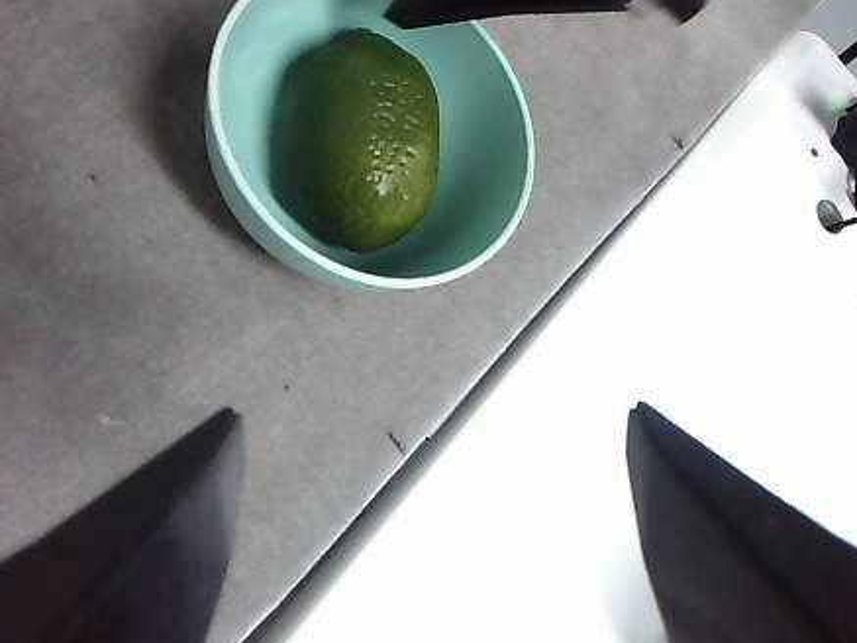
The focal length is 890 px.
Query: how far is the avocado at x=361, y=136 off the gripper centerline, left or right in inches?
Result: Left: 1.1 inches.
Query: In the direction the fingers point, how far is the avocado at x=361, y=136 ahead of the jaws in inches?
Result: About 7.4 inches.
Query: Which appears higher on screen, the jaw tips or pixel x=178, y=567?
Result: The jaw tips.
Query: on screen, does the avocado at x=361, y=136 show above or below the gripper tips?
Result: Above.
